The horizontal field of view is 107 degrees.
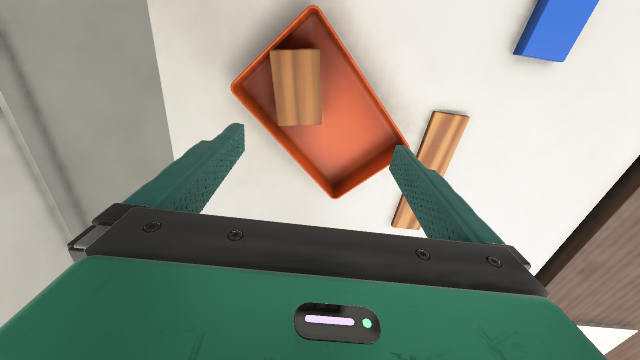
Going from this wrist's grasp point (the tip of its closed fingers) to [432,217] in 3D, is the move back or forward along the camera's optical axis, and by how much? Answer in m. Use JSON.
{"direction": "back", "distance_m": 0.072}

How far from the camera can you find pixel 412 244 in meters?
0.079

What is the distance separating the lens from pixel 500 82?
1.102ft

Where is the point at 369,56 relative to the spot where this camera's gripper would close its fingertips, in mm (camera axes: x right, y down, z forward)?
(66, -137, 112)

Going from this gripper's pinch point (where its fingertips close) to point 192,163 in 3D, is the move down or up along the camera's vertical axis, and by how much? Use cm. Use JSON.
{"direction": "down", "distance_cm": 1.9}

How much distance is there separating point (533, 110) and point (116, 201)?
1691 mm

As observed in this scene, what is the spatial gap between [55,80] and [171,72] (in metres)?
1.125

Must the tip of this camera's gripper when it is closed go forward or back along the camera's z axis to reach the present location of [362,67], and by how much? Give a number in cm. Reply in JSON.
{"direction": "forward", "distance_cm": 11.9}

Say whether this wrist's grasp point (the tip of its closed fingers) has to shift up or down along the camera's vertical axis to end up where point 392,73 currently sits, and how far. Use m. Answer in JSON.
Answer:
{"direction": "up", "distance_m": 0.119}

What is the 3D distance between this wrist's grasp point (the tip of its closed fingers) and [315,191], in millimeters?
222

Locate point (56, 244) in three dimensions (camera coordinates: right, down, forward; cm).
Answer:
(-136.0, 33.3, 122.9)

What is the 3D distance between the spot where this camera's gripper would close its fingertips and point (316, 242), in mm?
141

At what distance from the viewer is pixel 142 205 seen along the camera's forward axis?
91 mm

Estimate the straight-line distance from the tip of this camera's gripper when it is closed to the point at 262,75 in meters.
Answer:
0.184

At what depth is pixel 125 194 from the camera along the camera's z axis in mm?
1249

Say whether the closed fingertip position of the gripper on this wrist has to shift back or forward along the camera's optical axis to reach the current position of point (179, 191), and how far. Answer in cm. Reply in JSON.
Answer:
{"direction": "back", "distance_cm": 10.1}

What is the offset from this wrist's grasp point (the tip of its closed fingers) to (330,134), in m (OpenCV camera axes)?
(0.016, -0.042, 0.162)

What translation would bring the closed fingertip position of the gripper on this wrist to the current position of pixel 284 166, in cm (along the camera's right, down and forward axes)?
(-5.9, 0.5, 19.2)

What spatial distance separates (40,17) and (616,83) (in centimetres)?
160.6

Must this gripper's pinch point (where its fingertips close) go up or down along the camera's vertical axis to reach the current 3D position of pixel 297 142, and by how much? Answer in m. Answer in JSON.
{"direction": "up", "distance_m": 0.031}
